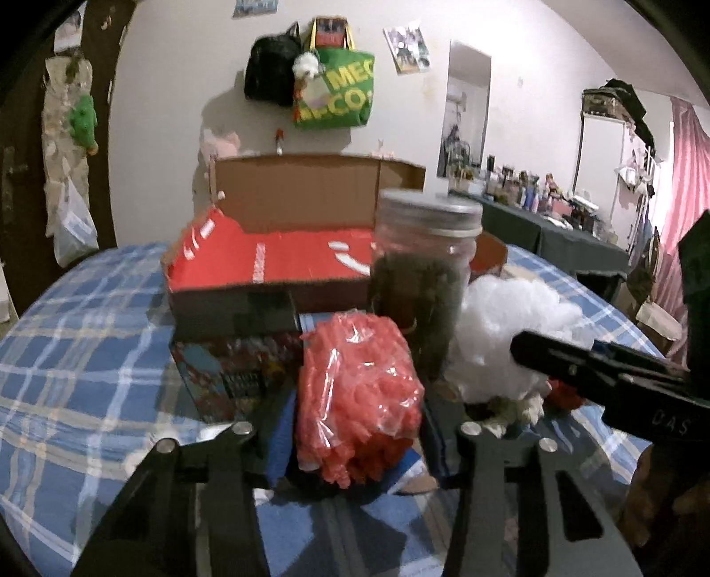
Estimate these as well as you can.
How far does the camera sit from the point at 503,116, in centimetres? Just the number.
114.6
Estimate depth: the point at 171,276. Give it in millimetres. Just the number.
193
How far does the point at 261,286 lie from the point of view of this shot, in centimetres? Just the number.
20.8
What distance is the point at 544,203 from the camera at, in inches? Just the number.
49.0
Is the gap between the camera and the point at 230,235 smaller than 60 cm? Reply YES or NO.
YES.
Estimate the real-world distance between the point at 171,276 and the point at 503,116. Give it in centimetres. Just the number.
180.0
